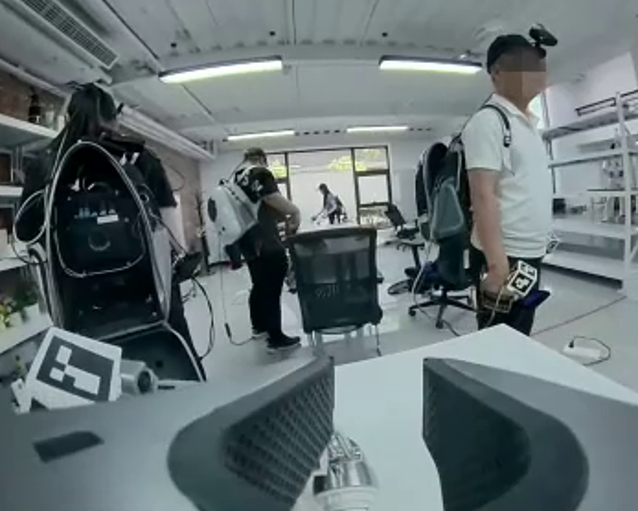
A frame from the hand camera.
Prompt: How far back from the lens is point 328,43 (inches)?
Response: It's roughly 101.2 inches from the lens.

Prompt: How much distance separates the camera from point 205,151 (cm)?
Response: The depth is 482.2 centimeters.

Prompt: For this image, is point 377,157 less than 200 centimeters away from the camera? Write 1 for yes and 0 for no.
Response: 0

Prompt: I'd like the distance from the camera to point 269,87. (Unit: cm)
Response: That's 357.1 centimeters.

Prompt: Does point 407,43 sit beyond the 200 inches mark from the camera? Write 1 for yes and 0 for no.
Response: 0

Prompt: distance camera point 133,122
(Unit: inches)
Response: Its depth is about 131.8 inches.

